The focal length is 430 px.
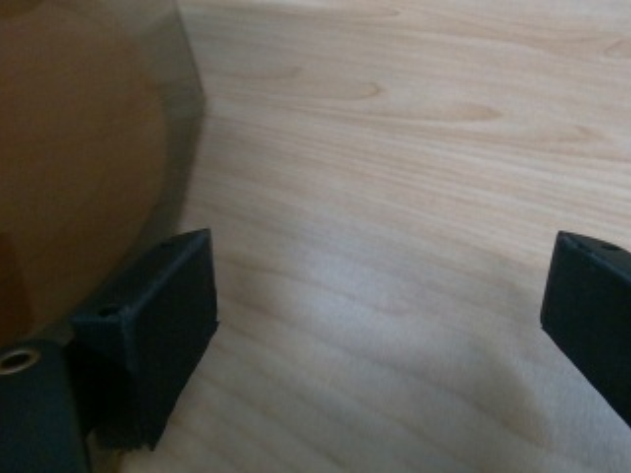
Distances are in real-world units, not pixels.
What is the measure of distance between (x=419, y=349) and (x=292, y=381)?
3.6cm

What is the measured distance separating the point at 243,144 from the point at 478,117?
3.75 inches

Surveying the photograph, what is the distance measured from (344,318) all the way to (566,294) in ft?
0.199

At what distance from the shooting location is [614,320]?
73mm

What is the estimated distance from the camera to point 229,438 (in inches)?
4.42

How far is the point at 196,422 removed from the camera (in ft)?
0.380

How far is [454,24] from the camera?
8.13 inches

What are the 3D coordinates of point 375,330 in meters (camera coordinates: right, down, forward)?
(0.018, 0.027, 0.123)

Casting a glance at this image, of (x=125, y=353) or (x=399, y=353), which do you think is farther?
(x=399, y=353)

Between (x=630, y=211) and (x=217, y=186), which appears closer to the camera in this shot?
(x=630, y=211)

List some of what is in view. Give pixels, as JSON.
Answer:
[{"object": "container wall", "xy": [46, 148]}]

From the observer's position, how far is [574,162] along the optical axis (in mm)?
146

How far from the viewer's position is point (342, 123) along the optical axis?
0.177 m

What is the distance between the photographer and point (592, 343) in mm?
79

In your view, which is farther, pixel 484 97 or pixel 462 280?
pixel 484 97

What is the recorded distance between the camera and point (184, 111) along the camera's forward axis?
0.197 m

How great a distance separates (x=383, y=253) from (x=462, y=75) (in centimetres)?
9.8

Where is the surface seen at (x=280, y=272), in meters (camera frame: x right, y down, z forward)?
(-0.011, 0.012, 0.139)
